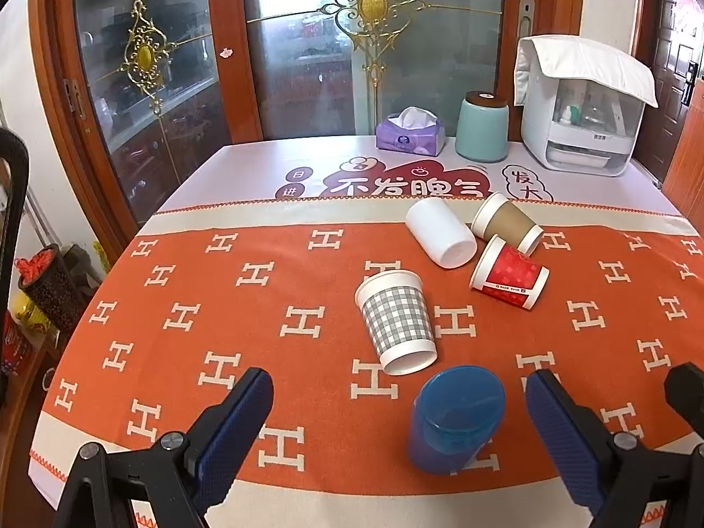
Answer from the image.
[request] With a depth crop keeping only points farther than some threshold, which of the brown cup seen at (x=506, y=223) or the blue plastic cup seen at (x=456, y=417) could be kept while the other is removed?
[reply] The brown cup.
[request] After rotating the image 180 degrees, is the brown cup seen at (x=506, y=223) on the left or right of the grey checked paper cup seen at (x=397, y=321)?
[reply] Left.
[request] Could the gripper sweep through the whole right half of the photo and hit the part of the orange cloth seen at (x=246, y=313)?
[reply] No.
